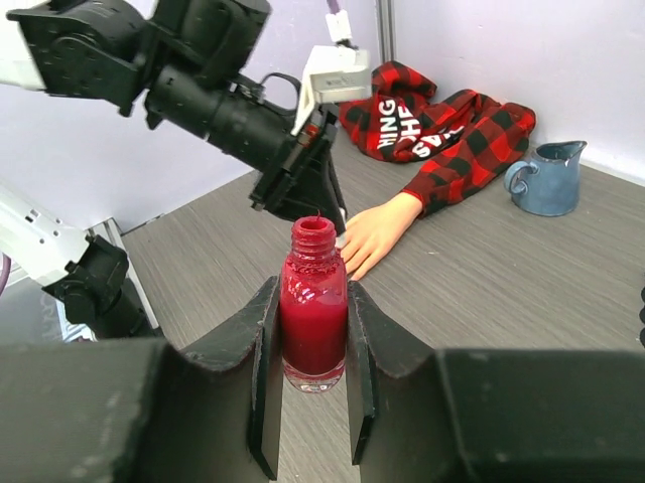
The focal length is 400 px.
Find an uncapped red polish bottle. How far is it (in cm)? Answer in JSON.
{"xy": [313, 312], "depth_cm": 10.8}
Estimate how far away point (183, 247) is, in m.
0.684
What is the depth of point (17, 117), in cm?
62.6
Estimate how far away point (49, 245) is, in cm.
43.6
